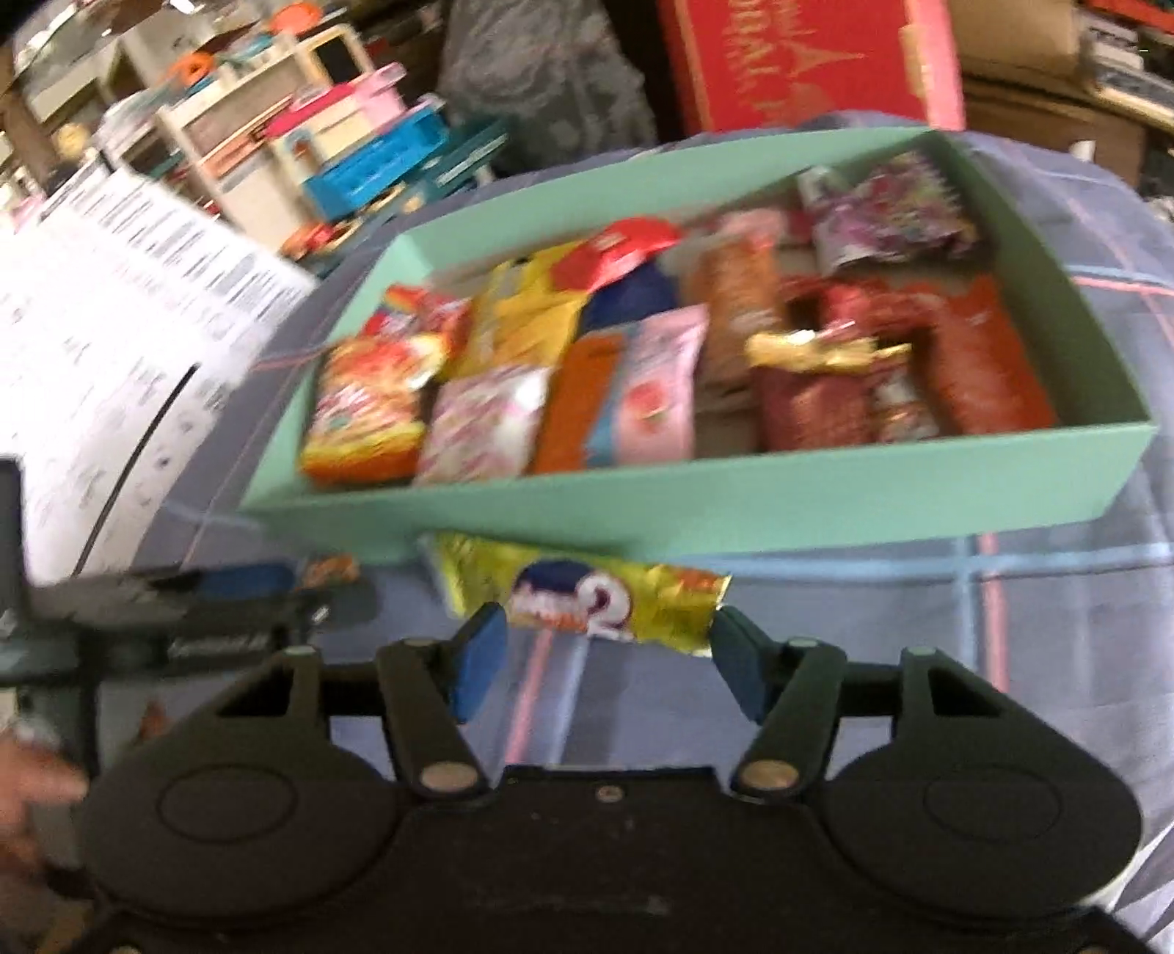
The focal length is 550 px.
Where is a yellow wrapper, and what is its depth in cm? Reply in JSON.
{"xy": [609, 597], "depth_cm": 17.3}
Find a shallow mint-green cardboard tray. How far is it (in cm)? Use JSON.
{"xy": [960, 485], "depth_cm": 14.3}
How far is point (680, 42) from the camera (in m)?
0.486
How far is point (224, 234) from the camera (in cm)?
55.5
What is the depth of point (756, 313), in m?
0.213
